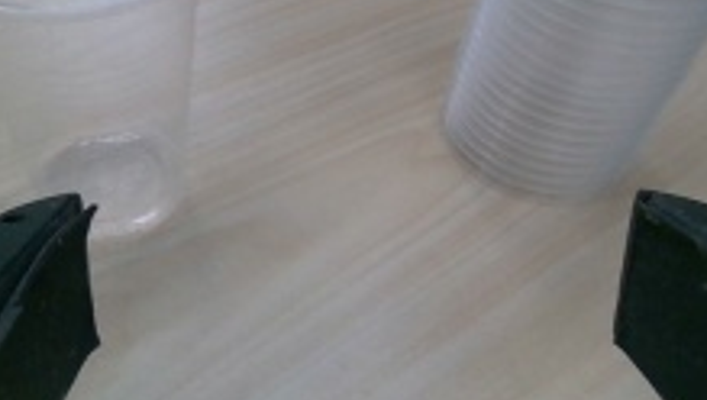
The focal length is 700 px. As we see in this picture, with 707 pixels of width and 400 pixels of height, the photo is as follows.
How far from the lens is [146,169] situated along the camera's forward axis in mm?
203

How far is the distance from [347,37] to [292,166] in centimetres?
8.0

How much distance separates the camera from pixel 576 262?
0.24 m

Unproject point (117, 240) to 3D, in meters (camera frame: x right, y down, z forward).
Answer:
(-0.075, 0.013, 0.216)

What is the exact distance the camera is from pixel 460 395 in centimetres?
20.2

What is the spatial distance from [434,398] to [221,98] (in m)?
0.14

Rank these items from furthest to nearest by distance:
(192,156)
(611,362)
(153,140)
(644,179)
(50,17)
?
(644,179) → (192,156) → (611,362) → (153,140) → (50,17)

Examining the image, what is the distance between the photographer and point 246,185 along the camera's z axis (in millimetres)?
238

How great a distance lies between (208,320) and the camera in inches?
8.02

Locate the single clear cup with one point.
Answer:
(62, 43)

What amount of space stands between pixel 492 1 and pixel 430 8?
0.336 feet

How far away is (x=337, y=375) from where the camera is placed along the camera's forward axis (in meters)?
0.20

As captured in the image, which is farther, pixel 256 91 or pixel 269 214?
pixel 256 91

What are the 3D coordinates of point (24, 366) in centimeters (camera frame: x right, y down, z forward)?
(-3.7, 1.9, 7.6)

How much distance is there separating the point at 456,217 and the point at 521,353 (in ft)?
0.17

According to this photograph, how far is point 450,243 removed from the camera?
23.6 centimetres

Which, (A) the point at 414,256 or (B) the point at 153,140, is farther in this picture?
(A) the point at 414,256

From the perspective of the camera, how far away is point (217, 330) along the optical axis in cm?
20.2
